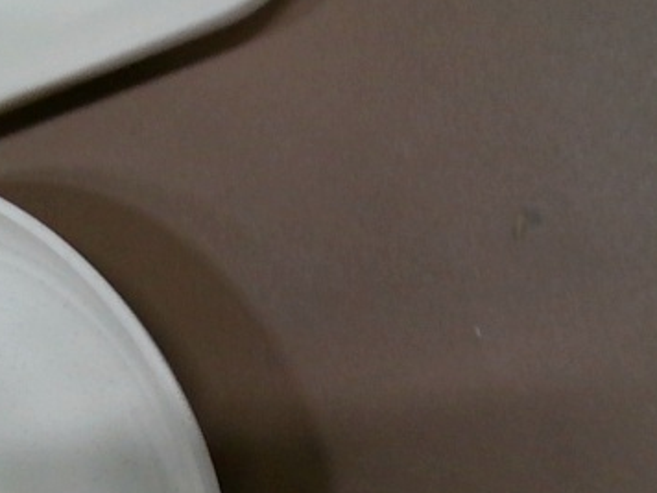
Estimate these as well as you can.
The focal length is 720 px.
**At what distance from the camera does the surface at (340, 17) appear? I need it in cm. Digits only.**
17.1

**Determine whether the surface at (499, 386) is positioned at a distance of less than 10 centimetres from the camera. Yes or no?**
no

**Let me know whether the surface at (549, 141) is farther from the camera than 20 centimetres. Yes or no?**
no

**the surface at (128, 468) further than 12 centimetres from cam
Yes or no?**
yes

**Tell me how far it is between the surface at (292, 48) and the surface at (549, 141). I need it in cm. Digits only.**
6.2

**What's the distance to the surface at (292, 48) from the camera position? I need it in cm. Digits only.**
17.3

**Report the depth value at the surface at (274, 264). I need it in cm. Digits only.**
17.0

